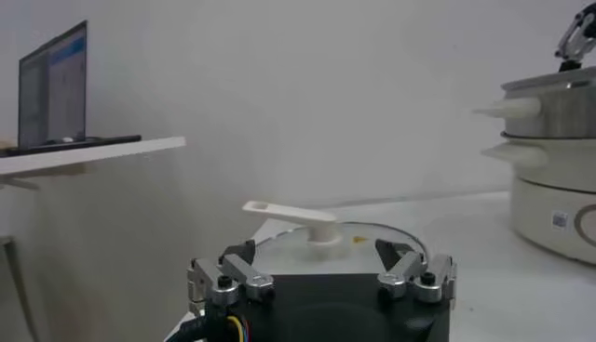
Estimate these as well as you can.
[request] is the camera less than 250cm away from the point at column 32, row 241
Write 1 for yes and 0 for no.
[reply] 1
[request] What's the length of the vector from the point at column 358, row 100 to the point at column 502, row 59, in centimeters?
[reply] 29.8cm.
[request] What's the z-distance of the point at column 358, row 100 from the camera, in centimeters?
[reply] 69.6cm.
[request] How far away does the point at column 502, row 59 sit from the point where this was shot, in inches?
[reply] 24.3in.
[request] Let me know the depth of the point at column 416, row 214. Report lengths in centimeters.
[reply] 59.1cm.
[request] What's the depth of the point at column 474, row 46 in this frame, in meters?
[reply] 0.625m.
